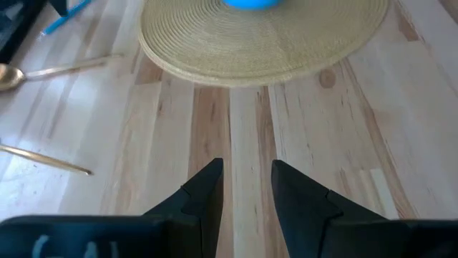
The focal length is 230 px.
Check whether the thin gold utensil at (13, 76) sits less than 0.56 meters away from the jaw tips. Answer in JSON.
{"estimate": true}
